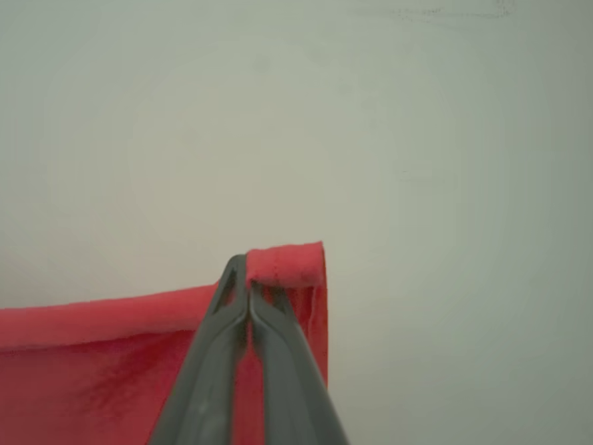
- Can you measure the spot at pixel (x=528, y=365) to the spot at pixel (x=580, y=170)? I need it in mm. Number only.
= 191
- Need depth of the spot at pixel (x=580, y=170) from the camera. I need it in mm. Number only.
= 332
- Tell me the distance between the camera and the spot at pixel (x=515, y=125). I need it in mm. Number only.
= 350
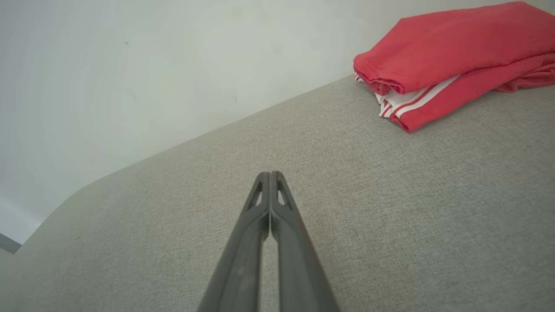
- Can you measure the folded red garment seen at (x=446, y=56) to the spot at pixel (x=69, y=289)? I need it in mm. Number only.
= 529
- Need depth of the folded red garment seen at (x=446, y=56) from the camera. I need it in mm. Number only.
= 224
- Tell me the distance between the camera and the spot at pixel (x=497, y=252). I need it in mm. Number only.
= 130
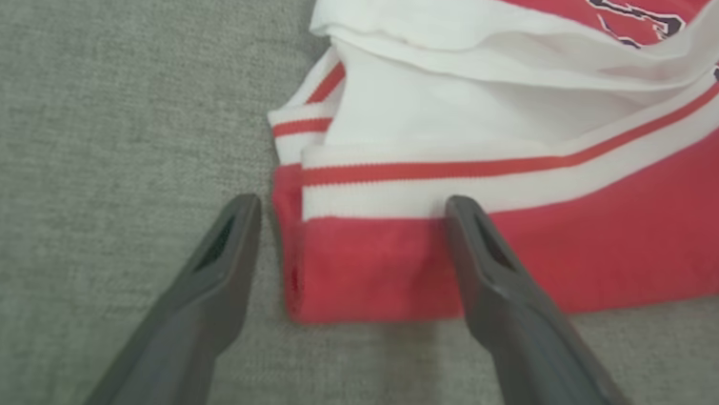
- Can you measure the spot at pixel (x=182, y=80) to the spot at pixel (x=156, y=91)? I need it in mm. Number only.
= 7
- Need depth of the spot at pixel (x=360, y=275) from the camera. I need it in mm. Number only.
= 103
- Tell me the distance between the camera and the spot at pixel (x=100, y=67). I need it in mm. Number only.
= 110
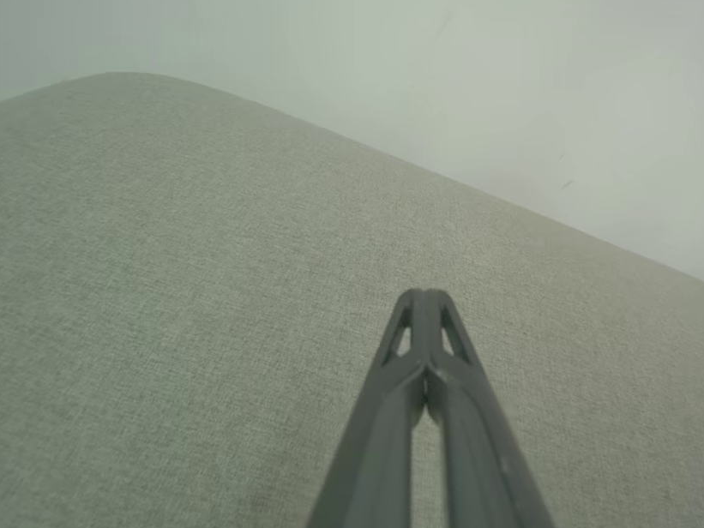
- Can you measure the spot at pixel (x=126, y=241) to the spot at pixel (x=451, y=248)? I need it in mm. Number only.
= 215
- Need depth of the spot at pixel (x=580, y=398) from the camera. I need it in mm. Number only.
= 234
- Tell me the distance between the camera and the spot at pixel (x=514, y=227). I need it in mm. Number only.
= 397
